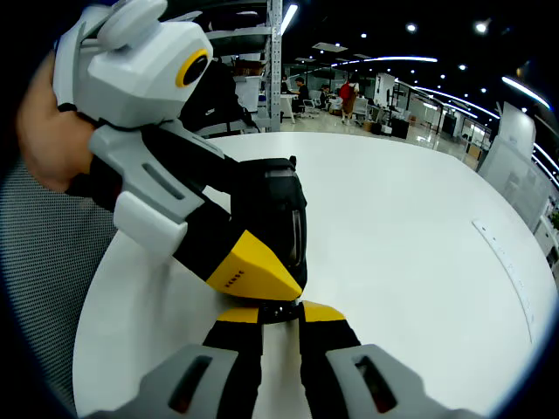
The camera sees the case seen at (275, 219) at a depth of 0.104 m.
The camera sees the spot at (337, 103) at a depth of 4.364 m.
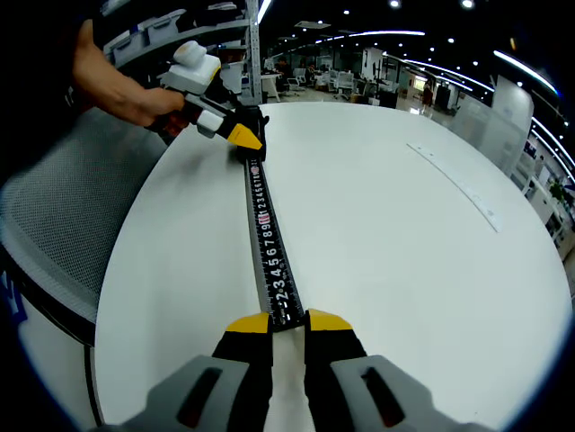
The camera sees the spot at (347, 234) at a depth of 0.193 m.
The camera sees the spot at (301, 319) at a depth of 0.113 m.
